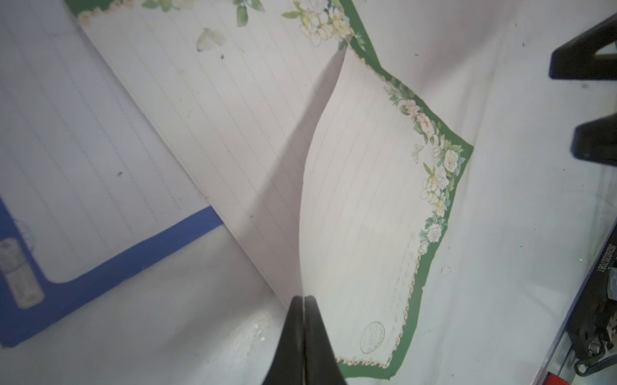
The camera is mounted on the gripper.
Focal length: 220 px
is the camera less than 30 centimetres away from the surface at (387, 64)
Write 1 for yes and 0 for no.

1

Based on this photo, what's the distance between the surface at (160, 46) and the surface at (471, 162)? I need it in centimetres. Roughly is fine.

21

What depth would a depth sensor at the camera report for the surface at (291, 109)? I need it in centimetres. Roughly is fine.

11

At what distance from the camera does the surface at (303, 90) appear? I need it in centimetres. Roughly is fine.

11

